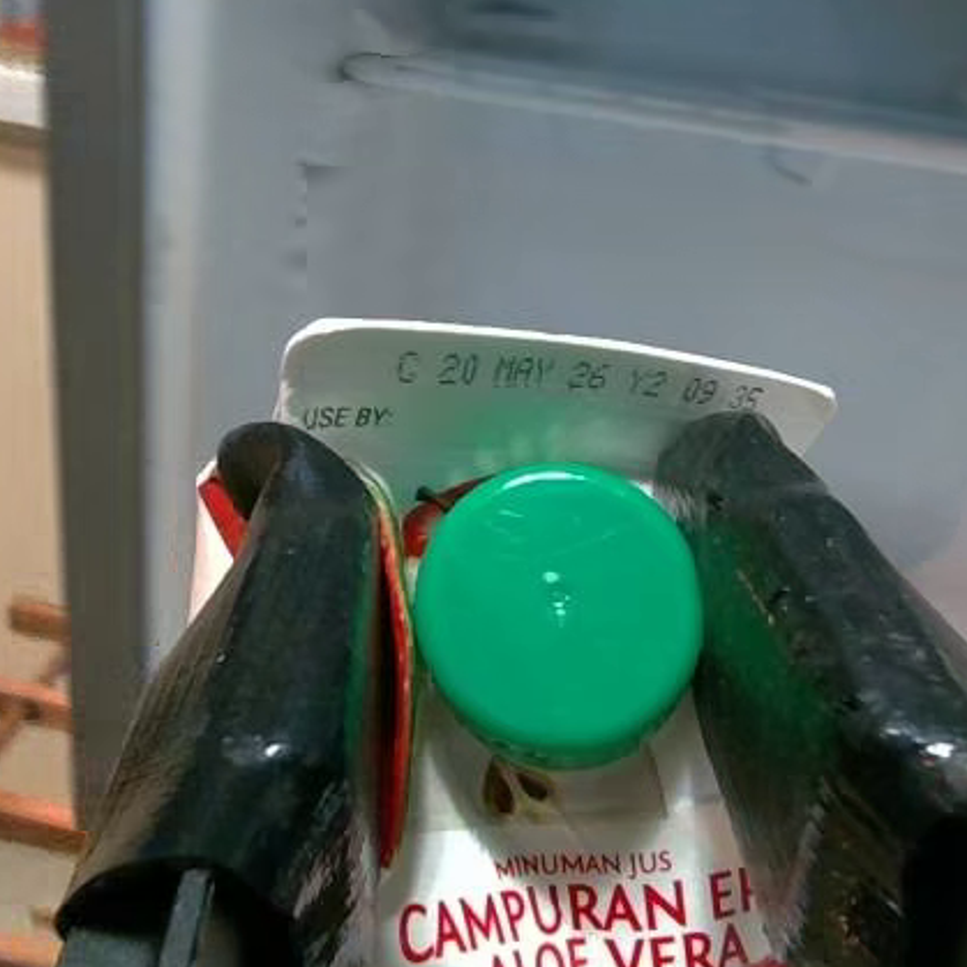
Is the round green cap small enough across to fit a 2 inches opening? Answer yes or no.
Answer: Yes
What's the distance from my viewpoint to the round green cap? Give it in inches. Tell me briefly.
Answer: 3.3 inches, roughly.
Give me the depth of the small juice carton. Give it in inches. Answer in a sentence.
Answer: Its depth is about 3.6 inches.
